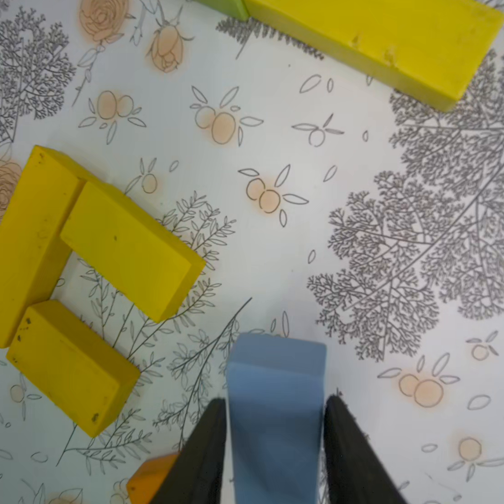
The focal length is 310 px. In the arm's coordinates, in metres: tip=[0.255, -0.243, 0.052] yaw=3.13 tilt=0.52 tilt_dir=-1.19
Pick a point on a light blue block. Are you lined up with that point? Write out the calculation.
Light blue block: pixel (275, 374)
Going straight down, the gripper lands at: (270, 412)
Offset right in the image ≈ 0.005 m
Offset up in the image ≈ 0.016 m
Image right, in the arm's axes = (cos(yaw), sin(yaw)) = (cos(3.13), sin(3.13)) = (-1.000, 0.012)
Image up, in the arm's axes = (-sin(yaw), cos(yaw)) = (-0.012, -1.000)
Move = offset right · image right + offset up · image up = 0.005 · (-1.000, 0.012) + 0.016 · (-0.012, -1.000) = (-0.005, -0.016) m
New position = tip + move = (0.255, -0.243) + (-0.005, -0.016) = (0.250, -0.259) m
Length of the move = √((-0.005)² + (-0.016)²) = 0.017 m
Lined up (within 0.02 m)? 0.017 < 0.02, so yes
